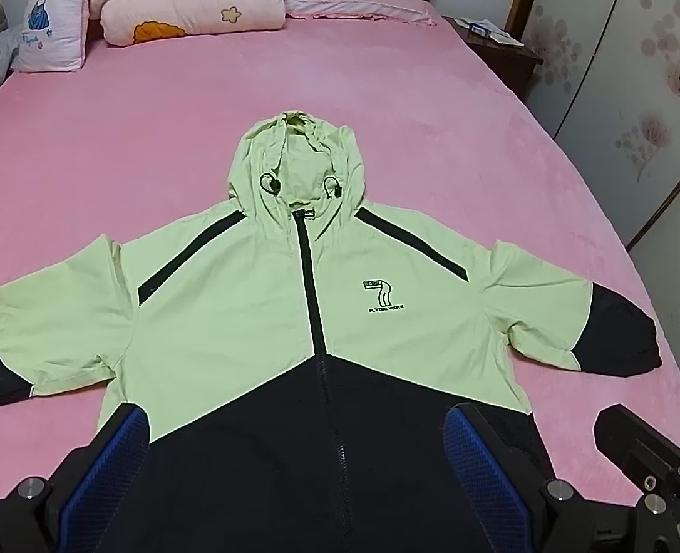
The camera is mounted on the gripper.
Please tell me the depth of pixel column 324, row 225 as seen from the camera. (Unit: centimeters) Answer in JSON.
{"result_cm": 61.4}
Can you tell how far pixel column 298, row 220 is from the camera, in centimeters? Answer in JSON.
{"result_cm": 61.3}
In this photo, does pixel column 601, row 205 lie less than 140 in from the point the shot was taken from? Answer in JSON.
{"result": true}
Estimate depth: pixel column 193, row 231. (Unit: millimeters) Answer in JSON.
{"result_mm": 567}
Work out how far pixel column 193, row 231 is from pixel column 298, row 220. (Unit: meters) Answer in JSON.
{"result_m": 0.168}
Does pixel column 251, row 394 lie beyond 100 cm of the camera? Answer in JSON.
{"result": false}
